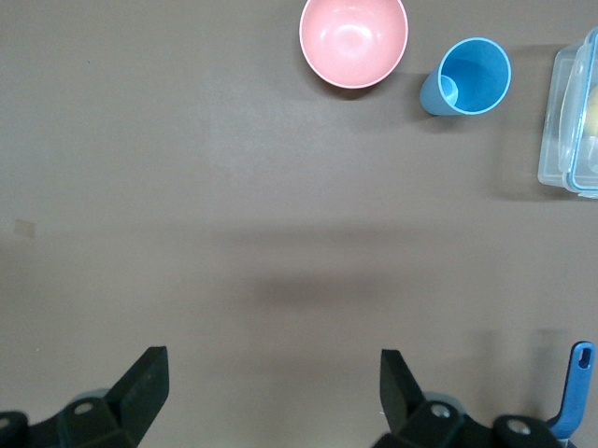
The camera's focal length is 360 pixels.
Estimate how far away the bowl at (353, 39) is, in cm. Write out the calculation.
Physical size ≈ 13.2 cm
Edges: (301, 44), (405, 44)
Size in pixels = 405 − 301 = 104 px
Distance from the camera = focal length × physical size ÷ size in pixels = 360 × 13.2 ÷ 104 = 45.7 cm
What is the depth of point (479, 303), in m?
0.560
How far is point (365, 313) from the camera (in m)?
0.561
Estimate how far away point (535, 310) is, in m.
0.562
